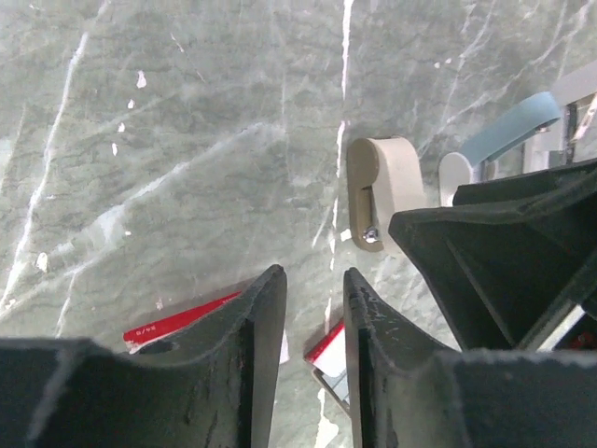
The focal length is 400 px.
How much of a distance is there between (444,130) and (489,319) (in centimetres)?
15.1

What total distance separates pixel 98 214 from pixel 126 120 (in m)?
0.040

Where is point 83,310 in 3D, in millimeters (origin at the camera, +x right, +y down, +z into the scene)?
(-89, 36, 174)

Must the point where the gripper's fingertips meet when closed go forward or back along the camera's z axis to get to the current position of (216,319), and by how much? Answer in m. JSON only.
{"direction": "back", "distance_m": 0.055}

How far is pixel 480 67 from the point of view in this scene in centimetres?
26.5

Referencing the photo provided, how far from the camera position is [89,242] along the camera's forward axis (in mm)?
172

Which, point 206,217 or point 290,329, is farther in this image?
point 290,329

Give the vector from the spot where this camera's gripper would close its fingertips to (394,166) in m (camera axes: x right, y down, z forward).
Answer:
(0.042, -0.047, 0.050)

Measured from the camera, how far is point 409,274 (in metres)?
0.261

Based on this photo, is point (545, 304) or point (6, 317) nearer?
point (545, 304)

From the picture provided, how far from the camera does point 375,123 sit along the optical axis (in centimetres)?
23.0

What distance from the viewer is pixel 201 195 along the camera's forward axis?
0.190 metres

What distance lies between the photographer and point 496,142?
218mm

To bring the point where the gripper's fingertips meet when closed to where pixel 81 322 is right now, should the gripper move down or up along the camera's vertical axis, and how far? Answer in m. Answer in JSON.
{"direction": "down", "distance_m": 0.023}

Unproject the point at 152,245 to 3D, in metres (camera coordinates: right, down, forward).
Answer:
(-0.064, 0.010, 0.183)

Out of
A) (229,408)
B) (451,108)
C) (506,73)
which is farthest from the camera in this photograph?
(506,73)

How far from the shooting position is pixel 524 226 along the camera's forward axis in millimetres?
117

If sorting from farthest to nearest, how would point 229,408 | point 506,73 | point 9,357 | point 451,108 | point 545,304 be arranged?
point 506,73 > point 451,108 > point 545,304 > point 229,408 > point 9,357

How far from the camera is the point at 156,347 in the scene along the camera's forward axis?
0.255 ft

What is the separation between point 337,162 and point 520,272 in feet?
0.395

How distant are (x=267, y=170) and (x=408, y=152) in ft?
0.240

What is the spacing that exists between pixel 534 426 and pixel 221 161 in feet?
0.583

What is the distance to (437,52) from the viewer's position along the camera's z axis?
245mm

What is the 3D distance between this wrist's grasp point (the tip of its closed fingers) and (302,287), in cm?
7.6

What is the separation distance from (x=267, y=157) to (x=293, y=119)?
0.024 metres

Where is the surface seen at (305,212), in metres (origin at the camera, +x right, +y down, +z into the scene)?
(0.004, -0.006, 0.217)

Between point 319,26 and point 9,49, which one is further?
point 319,26
